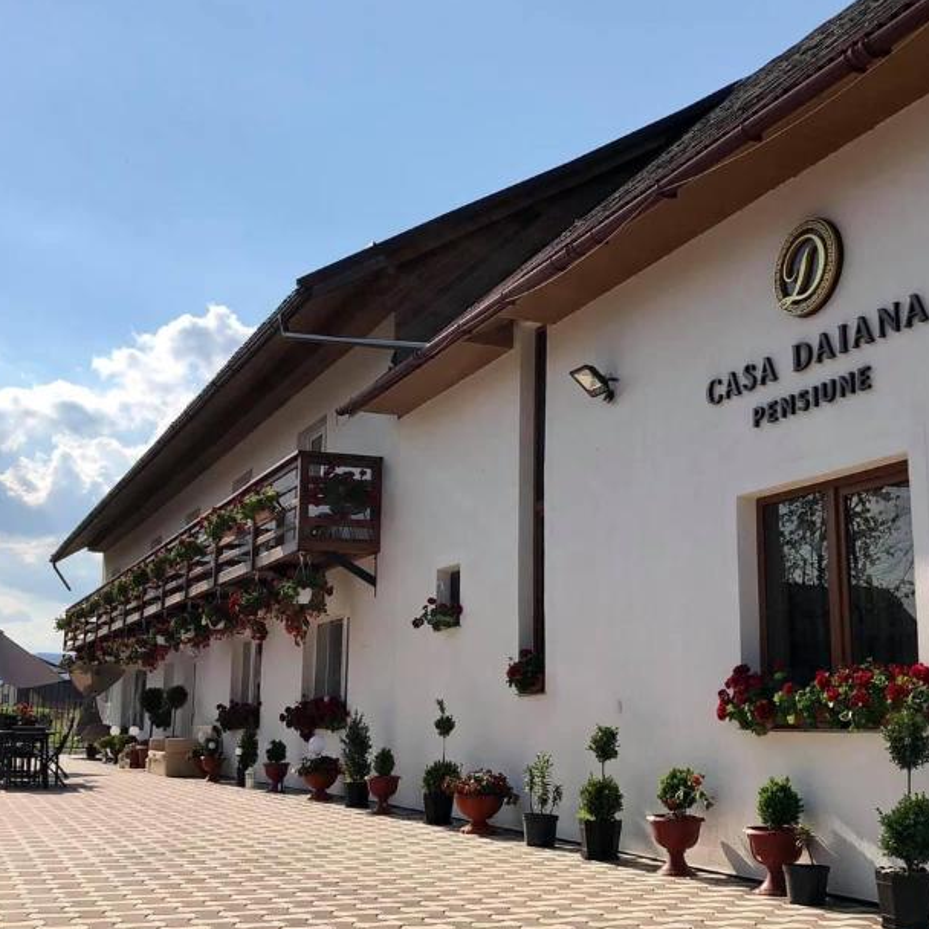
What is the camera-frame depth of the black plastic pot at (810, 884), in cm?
776.4
